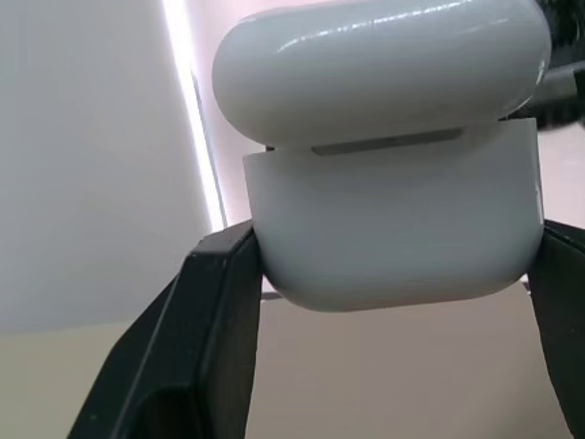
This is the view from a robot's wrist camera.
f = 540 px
Distance from the spot at pixel (343, 52) to the spot at pixel (229, 320) (cm)?
Answer:
4.0 cm
Please tell me the depth of the spot at pixel (343, 52) as seen from the camera. Answer in cm.
Answer:
7.3 cm
The spot at pixel (293, 290) closer than the spot at pixel (229, 320)?
Answer:
no
